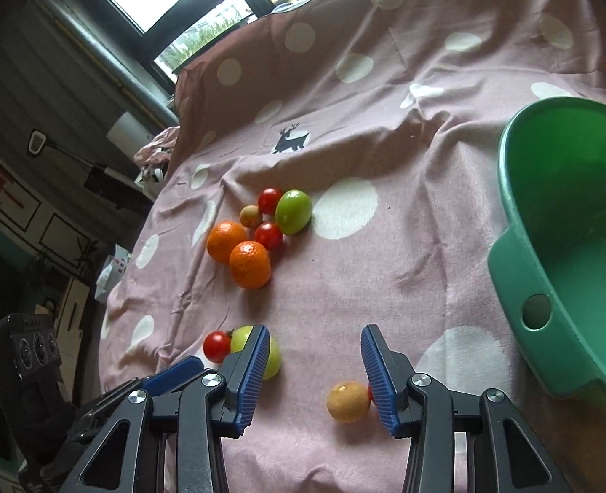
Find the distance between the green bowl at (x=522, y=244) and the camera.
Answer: 2.8 inches
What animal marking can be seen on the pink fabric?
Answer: A dark deer with antlers
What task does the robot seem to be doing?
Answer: It seems to be picking up small fruits, perhaps to put them in the green container.
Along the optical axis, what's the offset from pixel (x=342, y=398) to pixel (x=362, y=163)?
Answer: 4.8 inches
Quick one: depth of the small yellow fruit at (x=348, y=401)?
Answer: 4.9 inches
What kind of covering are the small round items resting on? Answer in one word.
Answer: Cloth
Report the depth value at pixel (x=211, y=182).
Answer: 16.8 inches
